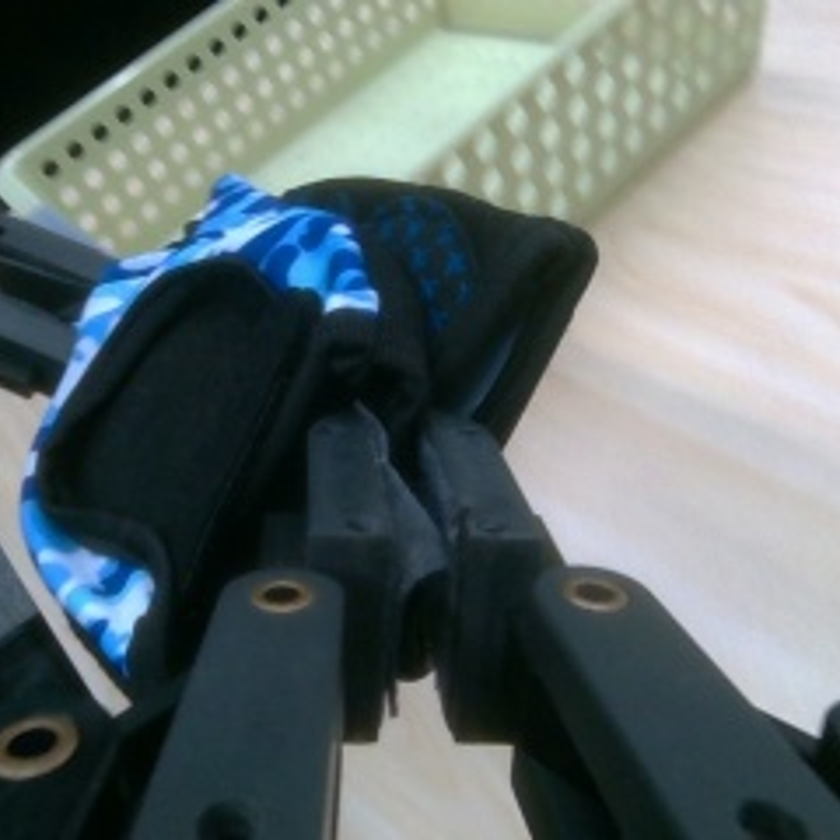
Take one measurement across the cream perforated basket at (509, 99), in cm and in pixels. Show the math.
Actual size ≈ 31.5 cm
Opposite edges: (30, 137), (731, 87)
Apparent size = √((731 − 30)² + (137 − 87)²) = 703 px
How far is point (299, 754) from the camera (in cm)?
5.0
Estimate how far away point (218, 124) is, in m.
0.406
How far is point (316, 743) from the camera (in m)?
0.050
